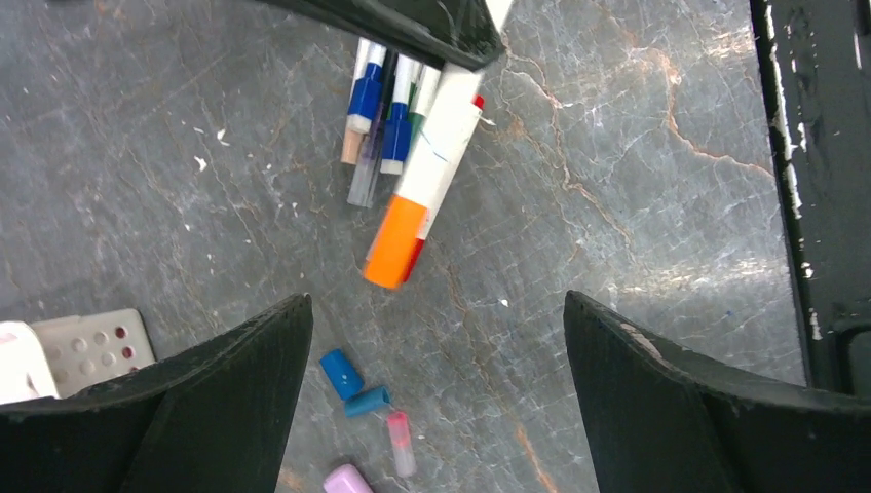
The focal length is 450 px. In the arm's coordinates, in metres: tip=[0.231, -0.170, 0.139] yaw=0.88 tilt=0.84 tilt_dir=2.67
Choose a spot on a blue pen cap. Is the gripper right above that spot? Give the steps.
Blue pen cap: pixel (346, 380)
Where the gripper would land: (486, 262)
Error right in the picture ≈ -0.089 m
Error up in the picture ≈ -0.077 m
Picture right, in the arm's axes = (cos(yaw), sin(yaw)) = (cos(0.88), sin(0.88)) = (0.637, 0.771)
Picture up, in the arm's axes = (-sin(yaw), cos(yaw)) = (-0.771, 0.637)
Move = error right × picture right + error up × picture up = -0.089 × (0.637, 0.771) + (-0.077) × (-0.771, 0.637) = (0.003, -0.118) m
Target = tip + move = (0.231, -0.170) + (0.003, -0.118) = (0.234, -0.288) m
Length of the move = √(0.003² + (-0.118)²) = 0.118 m
Lined up (within 0.02 m)? 0.118 ≥ 0.02, so no
